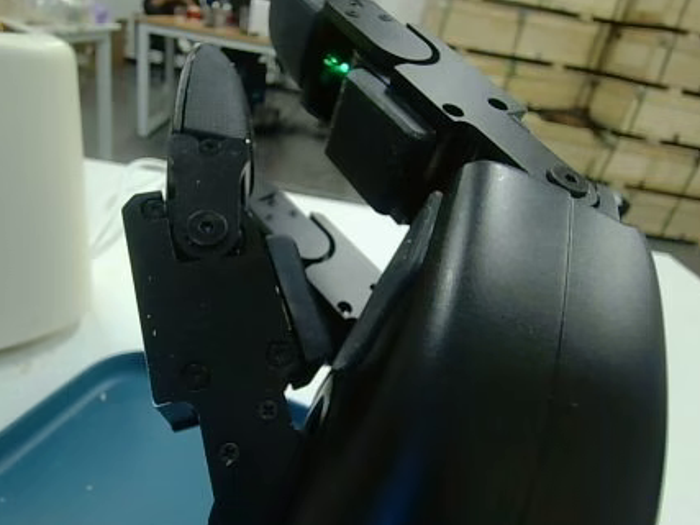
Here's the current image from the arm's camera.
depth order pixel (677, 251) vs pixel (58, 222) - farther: Pixel (677, 251).
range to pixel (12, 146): 21.9 cm.
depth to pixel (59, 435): 22.0 cm.
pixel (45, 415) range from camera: 22.2 cm.
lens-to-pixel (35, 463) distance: 20.5 cm.
